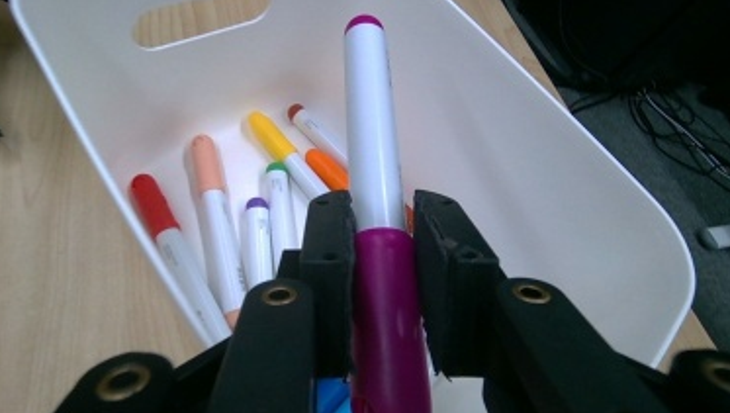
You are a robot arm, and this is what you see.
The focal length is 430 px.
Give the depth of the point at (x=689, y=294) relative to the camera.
I'd estimate 173 mm.
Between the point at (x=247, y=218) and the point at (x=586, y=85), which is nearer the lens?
Looks like the point at (x=247, y=218).
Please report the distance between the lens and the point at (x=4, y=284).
Looks like 228 mm.
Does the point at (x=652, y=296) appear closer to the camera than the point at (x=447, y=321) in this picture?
No
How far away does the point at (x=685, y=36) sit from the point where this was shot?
About 1412 mm from the camera.
